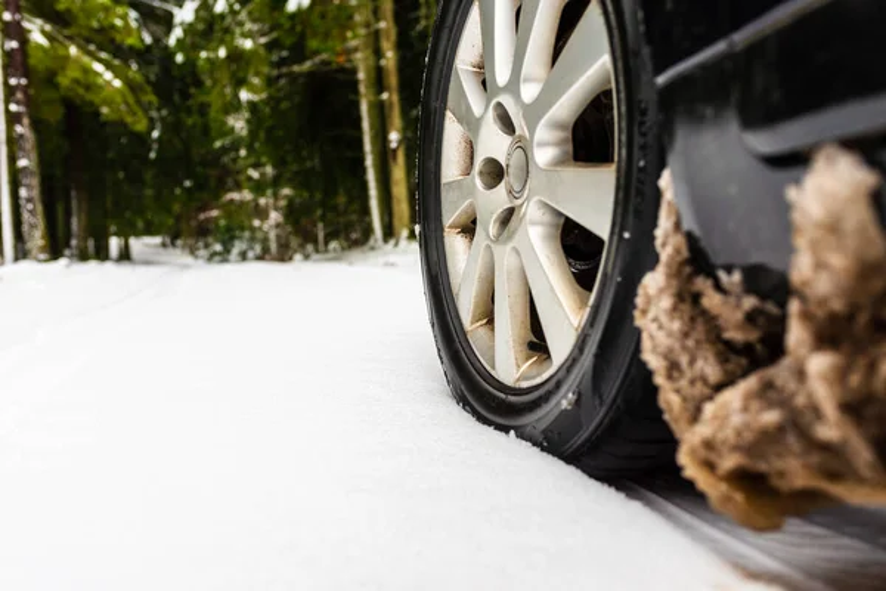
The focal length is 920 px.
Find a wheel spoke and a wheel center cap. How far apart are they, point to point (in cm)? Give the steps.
Wheel spoke: pixel (510, 316), depth: about 97.5 cm
Wheel center cap: pixel (517, 170), depth: about 95.6 cm
Gap across the image: about 15.3 cm
Depth gap = 97.5 - 95.6 = 1.9 cm
Total distance = sqrt(gap across the image^2 + depth gap^2) = sqrt(15.3^2 + 1.9^2) = 15.4 cm
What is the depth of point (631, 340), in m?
0.733
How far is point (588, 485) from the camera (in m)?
0.817
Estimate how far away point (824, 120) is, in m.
0.576
